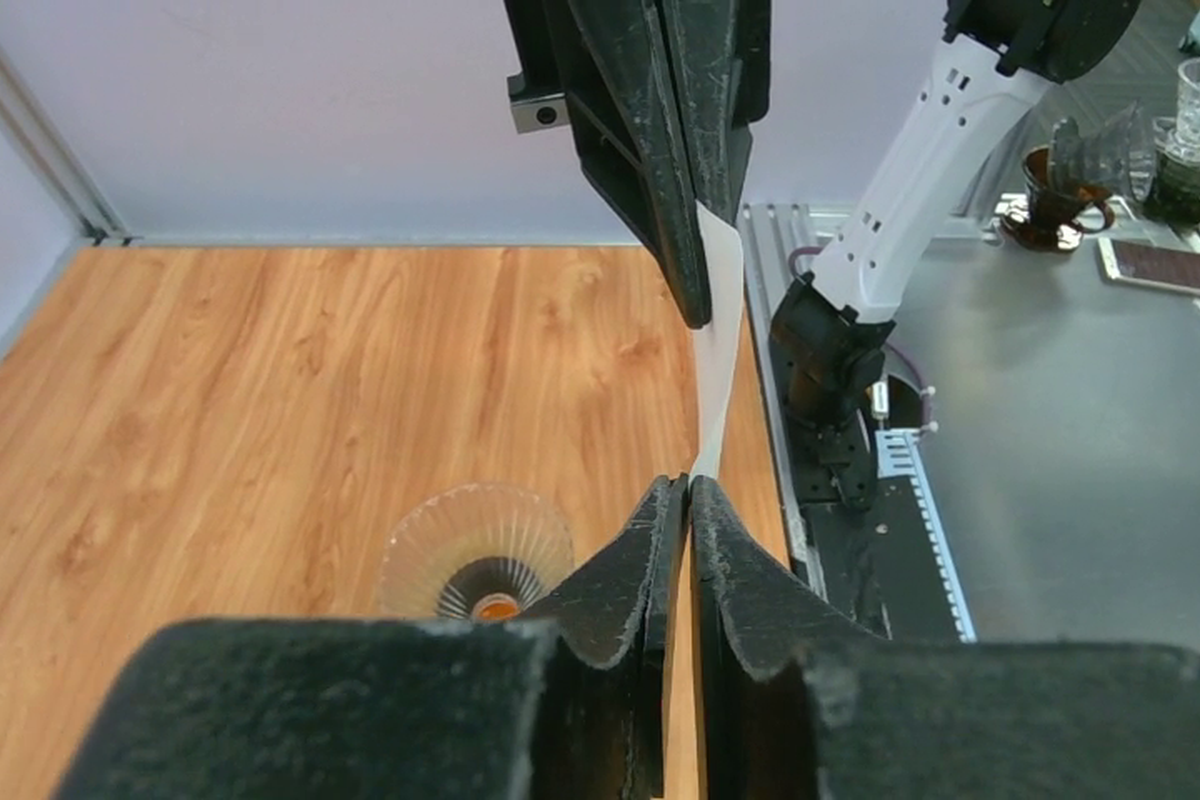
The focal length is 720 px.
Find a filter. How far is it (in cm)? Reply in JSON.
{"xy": [477, 559], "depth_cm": 40.7}
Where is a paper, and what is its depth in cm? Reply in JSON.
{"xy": [719, 337], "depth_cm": 17.9}
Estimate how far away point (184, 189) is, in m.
0.797
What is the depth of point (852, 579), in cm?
57.3
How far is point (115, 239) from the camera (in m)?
0.812
